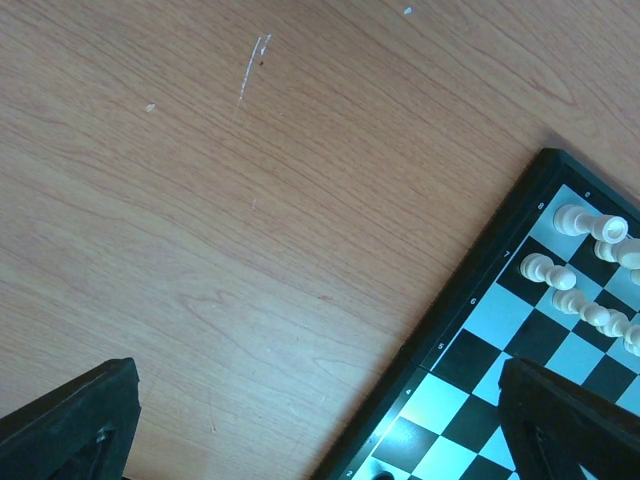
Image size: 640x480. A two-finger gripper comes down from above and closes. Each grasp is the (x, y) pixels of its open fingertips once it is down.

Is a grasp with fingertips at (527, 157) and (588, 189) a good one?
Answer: No

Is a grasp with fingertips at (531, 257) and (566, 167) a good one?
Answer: No

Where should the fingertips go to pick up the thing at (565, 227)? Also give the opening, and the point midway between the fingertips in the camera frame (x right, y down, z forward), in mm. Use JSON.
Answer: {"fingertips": [[565, 251], [588, 188]], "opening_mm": 35, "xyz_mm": [139, -12, 207]}

